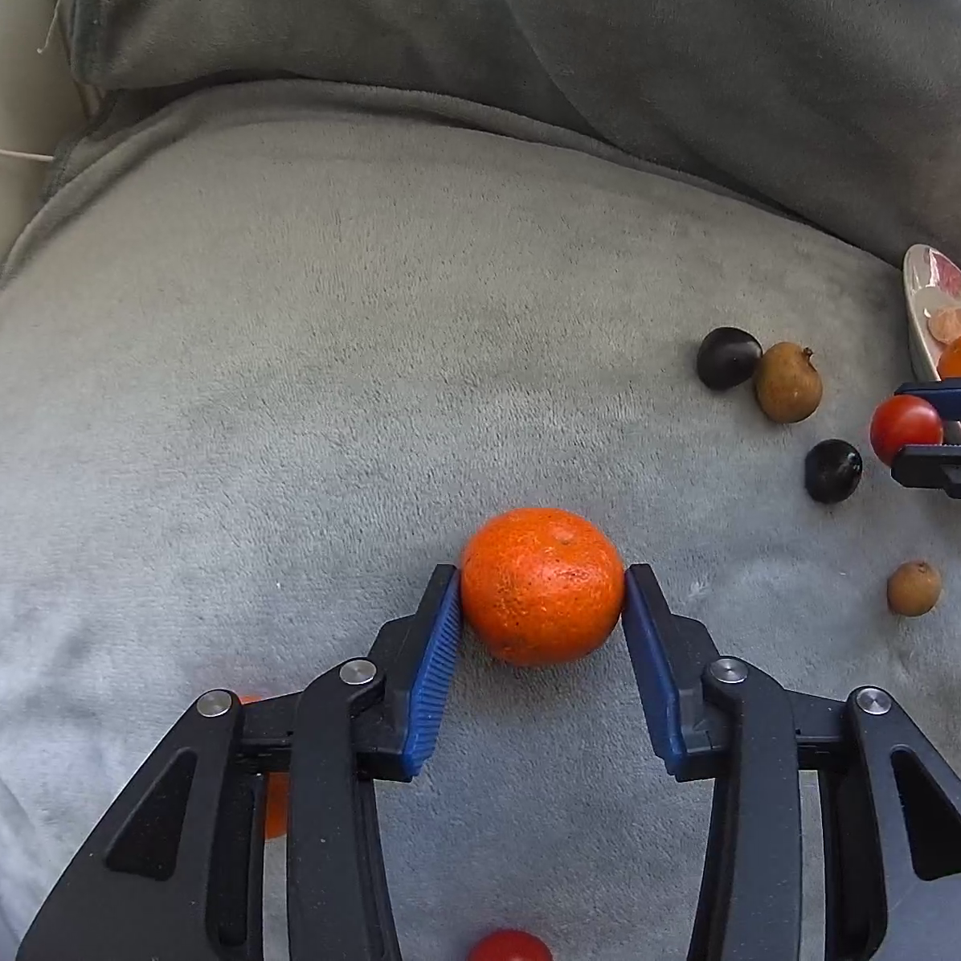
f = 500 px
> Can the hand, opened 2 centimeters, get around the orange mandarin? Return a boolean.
False
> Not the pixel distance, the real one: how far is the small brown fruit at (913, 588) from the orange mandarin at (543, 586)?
~16.1 centimeters
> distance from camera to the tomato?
That's 15.0 centimeters.
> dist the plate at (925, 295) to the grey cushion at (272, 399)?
Close to 35.2 centimeters.
